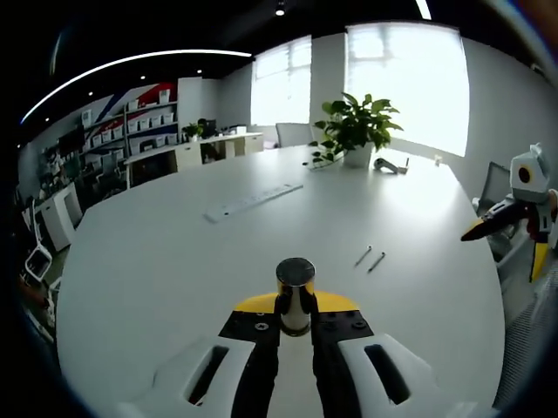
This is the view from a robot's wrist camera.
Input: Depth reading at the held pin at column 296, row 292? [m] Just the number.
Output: 0.09
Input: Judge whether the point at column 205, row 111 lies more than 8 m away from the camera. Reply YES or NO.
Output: NO.
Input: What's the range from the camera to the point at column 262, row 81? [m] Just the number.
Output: 3.29
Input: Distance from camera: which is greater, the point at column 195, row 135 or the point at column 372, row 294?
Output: point at column 195, row 135
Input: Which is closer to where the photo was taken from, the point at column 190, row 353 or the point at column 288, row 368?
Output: point at column 190, row 353
